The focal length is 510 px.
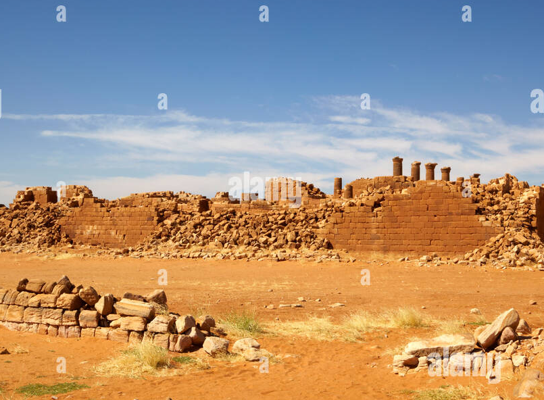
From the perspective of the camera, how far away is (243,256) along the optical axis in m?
24.7

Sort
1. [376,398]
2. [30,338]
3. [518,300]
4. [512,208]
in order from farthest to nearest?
[512,208], [518,300], [30,338], [376,398]

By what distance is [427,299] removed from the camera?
13.0m

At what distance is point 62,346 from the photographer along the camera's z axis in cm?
932

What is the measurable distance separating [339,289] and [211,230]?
13.6m

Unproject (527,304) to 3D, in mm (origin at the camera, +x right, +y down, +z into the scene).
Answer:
(5879, 2414, 11725)

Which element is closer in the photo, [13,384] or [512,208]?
[13,384]

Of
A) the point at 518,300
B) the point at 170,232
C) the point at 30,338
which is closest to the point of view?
the point at 30,338

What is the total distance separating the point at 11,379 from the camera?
733 cm

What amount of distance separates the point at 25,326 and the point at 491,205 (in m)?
18.6

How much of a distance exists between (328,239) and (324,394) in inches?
713

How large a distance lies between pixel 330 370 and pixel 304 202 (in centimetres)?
2041

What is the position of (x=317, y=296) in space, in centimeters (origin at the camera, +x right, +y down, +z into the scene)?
(126, 269, 1411)

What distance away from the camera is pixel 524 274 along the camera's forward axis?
680 inches

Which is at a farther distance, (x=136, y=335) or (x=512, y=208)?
(x=512, y=208)

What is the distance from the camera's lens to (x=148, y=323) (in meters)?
9.30

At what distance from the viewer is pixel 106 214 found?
102 ft

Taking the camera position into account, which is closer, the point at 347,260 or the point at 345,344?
the point at 345,344

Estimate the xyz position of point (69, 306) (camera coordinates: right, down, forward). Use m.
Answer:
(-4.04, 2.13, 10.03)

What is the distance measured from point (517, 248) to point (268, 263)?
10134 millimetres

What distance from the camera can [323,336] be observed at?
9.48m

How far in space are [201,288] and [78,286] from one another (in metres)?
5.34

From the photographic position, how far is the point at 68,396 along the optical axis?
6545 mm
